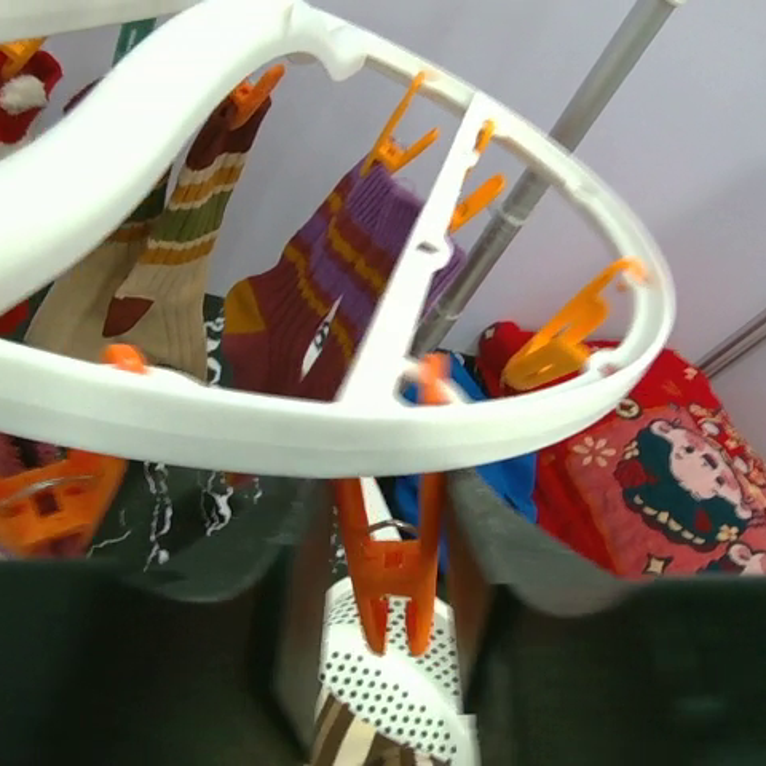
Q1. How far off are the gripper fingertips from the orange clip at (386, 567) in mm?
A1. 26 millimeters

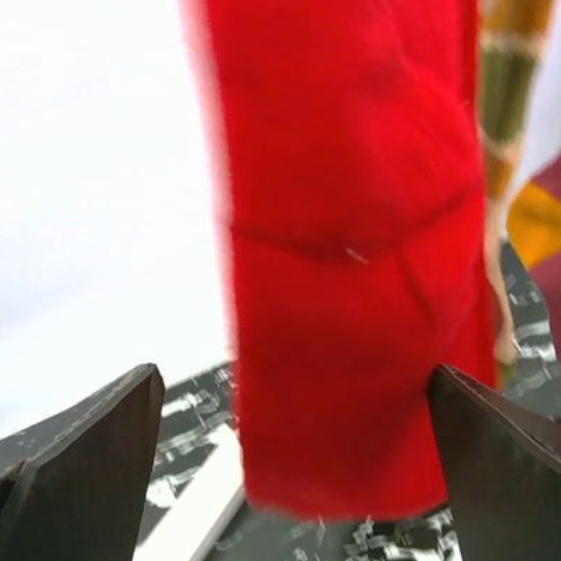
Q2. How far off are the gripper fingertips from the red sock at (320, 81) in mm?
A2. 75 millimeters

